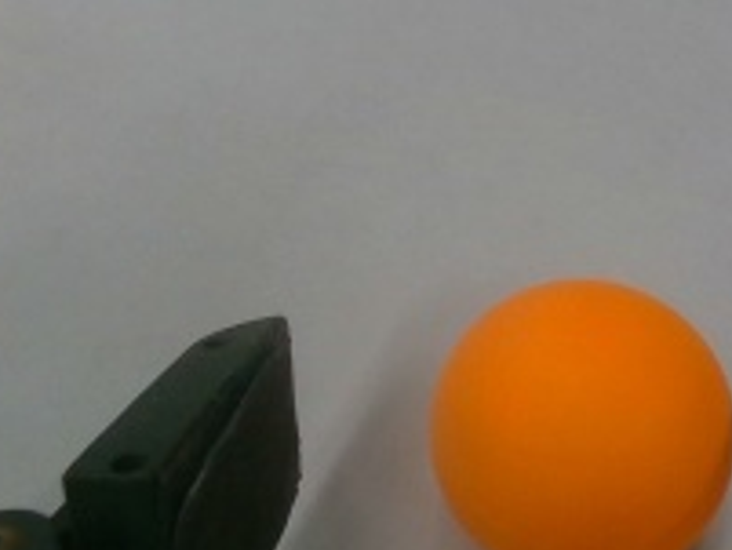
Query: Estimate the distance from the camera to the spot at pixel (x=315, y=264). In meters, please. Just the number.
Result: 0.148
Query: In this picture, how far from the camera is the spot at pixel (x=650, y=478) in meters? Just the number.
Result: 0.087
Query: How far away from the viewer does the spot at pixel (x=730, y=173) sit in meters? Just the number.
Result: 0.158
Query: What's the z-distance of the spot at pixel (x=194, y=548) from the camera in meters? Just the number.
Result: 0.070
